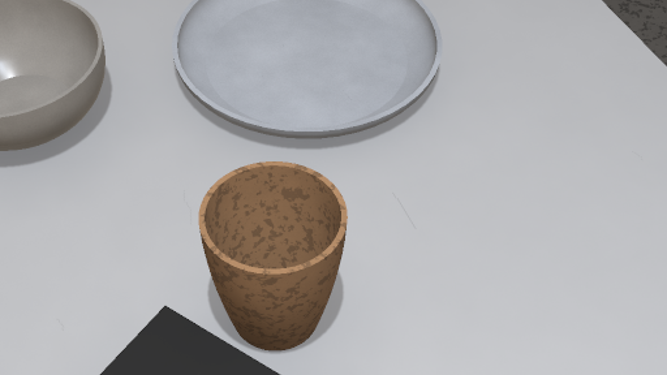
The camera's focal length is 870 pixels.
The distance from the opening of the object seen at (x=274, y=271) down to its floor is 6.7 centimetres.
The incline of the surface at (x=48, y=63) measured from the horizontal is 40°.
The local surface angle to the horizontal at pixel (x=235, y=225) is 83°.
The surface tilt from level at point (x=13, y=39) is 58°.
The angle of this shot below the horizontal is 47°.
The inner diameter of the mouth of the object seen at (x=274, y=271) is 5.3 centimetres.
